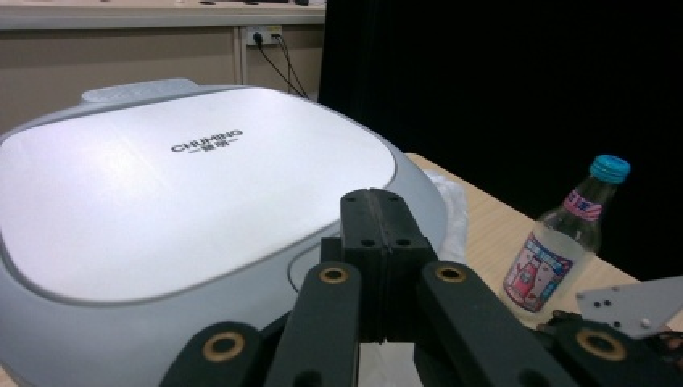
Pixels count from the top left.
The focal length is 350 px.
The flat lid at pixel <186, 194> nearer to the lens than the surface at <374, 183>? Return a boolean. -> True
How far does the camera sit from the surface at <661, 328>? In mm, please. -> Around 253 mm
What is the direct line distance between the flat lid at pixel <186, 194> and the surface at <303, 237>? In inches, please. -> Around 2.1 in
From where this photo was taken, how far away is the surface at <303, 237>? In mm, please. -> Around 132 mm
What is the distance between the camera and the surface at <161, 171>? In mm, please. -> Around 155 mm
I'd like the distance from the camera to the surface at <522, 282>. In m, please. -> Around 0.404 m
